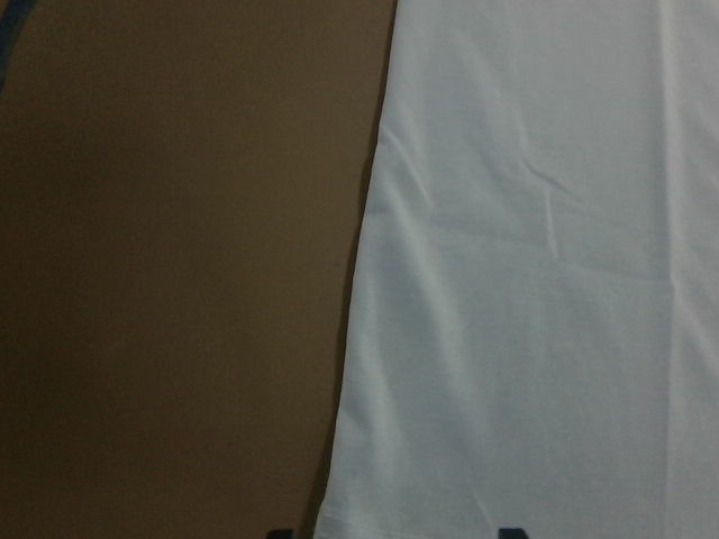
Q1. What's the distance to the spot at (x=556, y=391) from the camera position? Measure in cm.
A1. 20.7 cm

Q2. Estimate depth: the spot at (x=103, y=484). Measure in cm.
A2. 16.6 cm

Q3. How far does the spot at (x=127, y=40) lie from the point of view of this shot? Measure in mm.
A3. 203 mm

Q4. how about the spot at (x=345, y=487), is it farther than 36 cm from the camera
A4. no

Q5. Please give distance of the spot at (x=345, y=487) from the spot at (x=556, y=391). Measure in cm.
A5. 9.1 cm

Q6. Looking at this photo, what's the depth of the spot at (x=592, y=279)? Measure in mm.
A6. 223 mm

